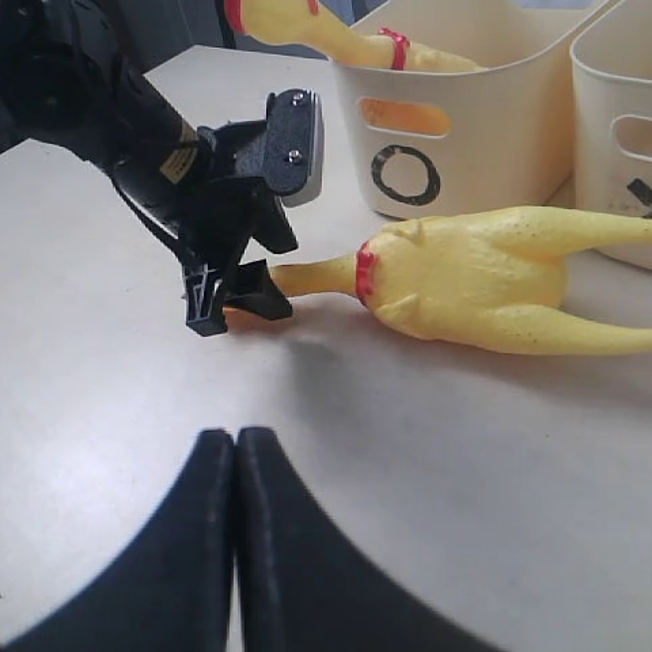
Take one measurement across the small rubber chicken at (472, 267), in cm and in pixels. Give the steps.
Real span ≈ 8.5 cm
Edges: (472, 215), (472, 345)
Span in the image = 345 - 215 = 130 px
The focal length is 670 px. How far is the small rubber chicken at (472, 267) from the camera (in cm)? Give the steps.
Distance = focal length * real span / span in the image = 670 * 8.5 / 130 = 43.8 cm
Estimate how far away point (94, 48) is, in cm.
33.0
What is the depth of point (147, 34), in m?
2.032
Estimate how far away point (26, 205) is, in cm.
82.2
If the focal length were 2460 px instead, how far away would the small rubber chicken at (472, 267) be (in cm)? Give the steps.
Distance = focal length * real span / span in the image = 2460 * 8.5 / 130 = 160.8 cm
